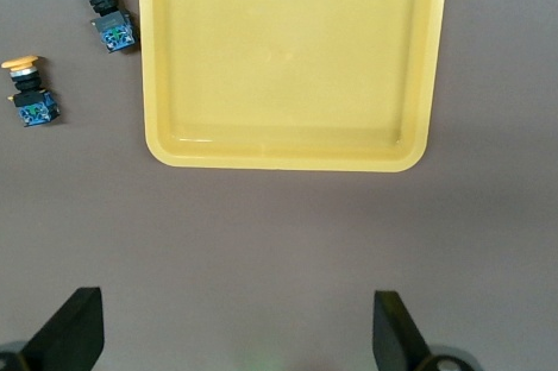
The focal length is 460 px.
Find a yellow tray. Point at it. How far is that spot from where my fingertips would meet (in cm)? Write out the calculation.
Where the fingertips would meet: pixel (243, 301), depth ~ 16.4 cm
Yellow tray: pixel (289, 49), depth ~ 54.3 cm
Ahead = object depth - fingertip depth = 54.3 - 16.4 = 37.9 cm
Right of the fingertips ~ 2.9 cm
Down from the fingertips ~ -15.9 cm
Total distance = sqrt(ahead**2 + right**2 + down**2) = sqrt(37.9**2 + 2.9**2 + (-15.9)**2) = 41.2 cm
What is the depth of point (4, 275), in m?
0.62
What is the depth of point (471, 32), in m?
0.54
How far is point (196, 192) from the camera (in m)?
0.59
